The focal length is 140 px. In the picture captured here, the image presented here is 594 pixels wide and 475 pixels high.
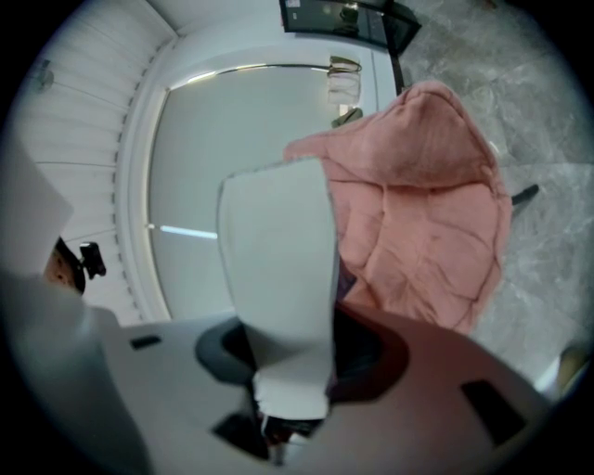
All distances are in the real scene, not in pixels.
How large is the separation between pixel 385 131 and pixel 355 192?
34.0cm

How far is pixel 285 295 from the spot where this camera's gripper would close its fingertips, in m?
0.037

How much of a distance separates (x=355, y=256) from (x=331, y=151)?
403 millimetres

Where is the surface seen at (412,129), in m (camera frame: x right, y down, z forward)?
(0.140, -0.131, 0.121)

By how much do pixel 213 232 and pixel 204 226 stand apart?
0.369 ft

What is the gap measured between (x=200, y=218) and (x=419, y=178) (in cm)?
146.7

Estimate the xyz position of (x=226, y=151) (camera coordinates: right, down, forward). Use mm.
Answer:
(-626, -710, 1019)

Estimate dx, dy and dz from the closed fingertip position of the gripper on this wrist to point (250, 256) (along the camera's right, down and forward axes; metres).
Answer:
(-0.020, -0.041, -0.033)

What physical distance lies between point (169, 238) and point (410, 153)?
6.213 ft

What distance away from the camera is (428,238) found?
263 mm

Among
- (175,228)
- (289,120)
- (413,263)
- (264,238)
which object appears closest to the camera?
(264,238)

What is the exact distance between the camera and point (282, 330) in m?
0.075

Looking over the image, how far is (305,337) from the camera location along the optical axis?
7.6 cm

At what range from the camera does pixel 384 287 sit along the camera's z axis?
1.198 feet

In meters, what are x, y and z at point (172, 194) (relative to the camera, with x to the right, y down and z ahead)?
(-1.296, -0.407, 1.099)

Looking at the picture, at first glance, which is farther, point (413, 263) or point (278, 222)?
point (413, 263)

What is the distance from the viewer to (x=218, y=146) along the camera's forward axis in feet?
3.309

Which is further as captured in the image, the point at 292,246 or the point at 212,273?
the point at 212,273

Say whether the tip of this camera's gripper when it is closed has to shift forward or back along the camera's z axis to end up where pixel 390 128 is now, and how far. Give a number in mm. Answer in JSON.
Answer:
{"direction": "forward", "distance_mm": 45}

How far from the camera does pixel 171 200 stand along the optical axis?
1.113 metres

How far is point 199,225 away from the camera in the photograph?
114.9cm

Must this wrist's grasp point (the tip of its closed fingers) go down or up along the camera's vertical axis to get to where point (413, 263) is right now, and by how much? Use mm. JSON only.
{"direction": "down", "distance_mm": 28}

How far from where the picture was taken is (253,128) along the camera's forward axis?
0.977 m

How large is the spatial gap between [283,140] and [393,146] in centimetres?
107.2

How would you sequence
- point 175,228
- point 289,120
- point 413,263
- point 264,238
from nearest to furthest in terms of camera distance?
point 264,238 < point 413,263 < point 289,120 < point 175,228

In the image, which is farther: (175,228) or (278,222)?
(175,228)

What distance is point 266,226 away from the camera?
73 millimetres
